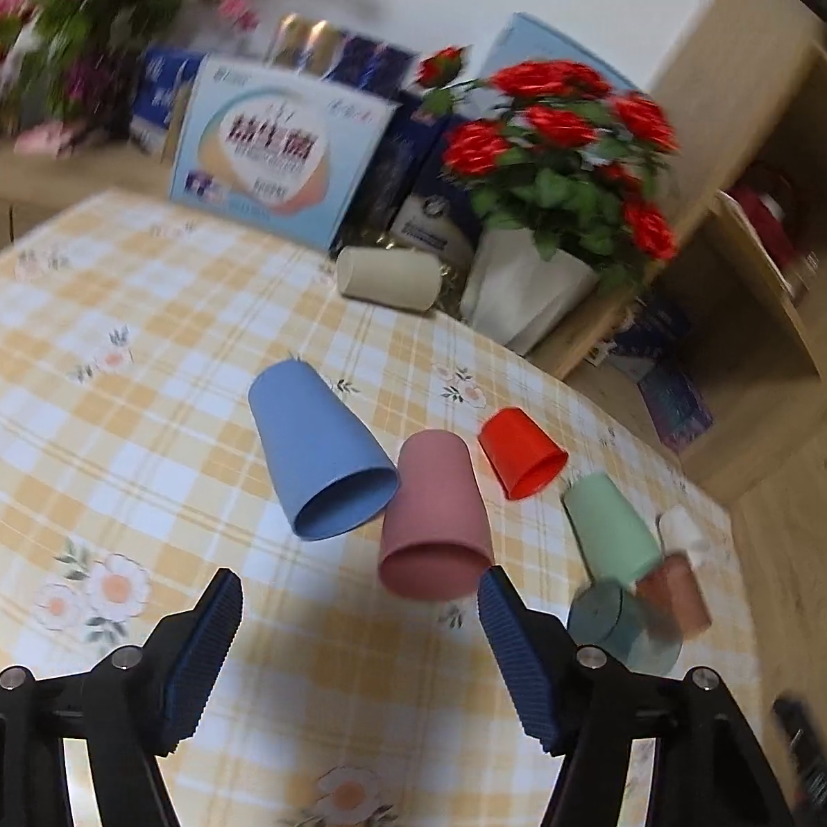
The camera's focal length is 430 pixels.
### In this image, would the blue cup near x=331, y=474 be right or left of the green cup near x=617, y=543?
left

### Does the blue cup near x=331, y=474 have a width smaller than 10 centimeters? True or false?
True

### depth check: moving the blue cup near x=331, y=474 to the green cup near x=617, y=543, does it go closer to the camera or farther from it?
farther

